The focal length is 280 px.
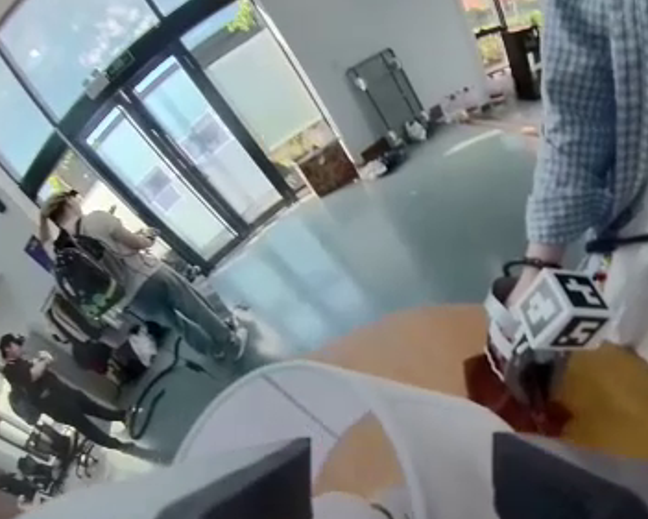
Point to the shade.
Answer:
(444, 455)

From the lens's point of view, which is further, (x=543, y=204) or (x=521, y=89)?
(x=521, y=89)

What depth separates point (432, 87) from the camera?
274.3 centimetres

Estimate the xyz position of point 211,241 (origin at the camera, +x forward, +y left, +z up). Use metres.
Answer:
(3.540, 1.411, 0.249)

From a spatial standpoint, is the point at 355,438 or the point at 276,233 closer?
the point at 355,438

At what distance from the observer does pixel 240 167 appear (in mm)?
3258

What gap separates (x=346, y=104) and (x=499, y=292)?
3010 mm

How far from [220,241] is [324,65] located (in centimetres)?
229.5

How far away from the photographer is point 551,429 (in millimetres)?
238

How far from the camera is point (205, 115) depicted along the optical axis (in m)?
2.926

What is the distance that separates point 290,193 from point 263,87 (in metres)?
1.227

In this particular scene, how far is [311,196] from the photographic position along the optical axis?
3.334 m

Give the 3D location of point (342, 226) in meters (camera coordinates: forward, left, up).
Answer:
(2.411, -0.154, 0.288)

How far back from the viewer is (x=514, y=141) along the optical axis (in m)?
1.925

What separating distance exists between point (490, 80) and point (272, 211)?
3085 millimetres

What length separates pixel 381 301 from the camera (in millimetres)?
1549

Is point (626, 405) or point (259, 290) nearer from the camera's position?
point (626, 405)

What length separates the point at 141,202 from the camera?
3100mm
